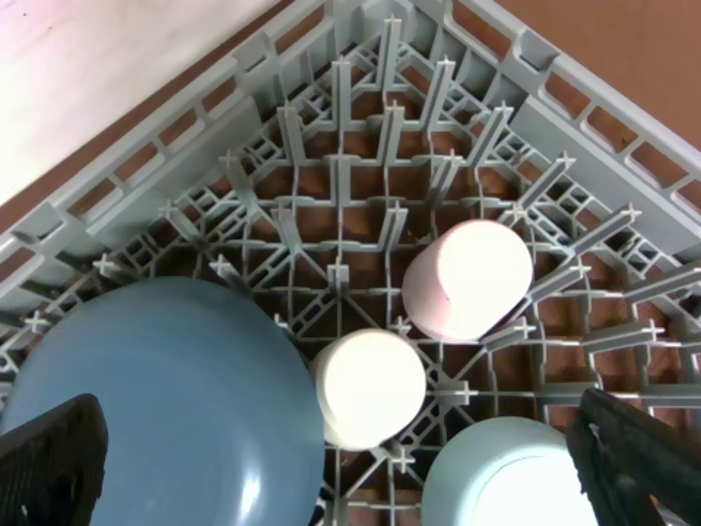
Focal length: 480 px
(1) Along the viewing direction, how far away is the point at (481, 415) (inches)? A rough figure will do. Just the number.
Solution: 14
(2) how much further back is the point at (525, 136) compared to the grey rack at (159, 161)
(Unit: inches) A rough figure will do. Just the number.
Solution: 2
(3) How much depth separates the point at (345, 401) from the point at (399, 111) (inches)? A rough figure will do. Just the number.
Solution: 3
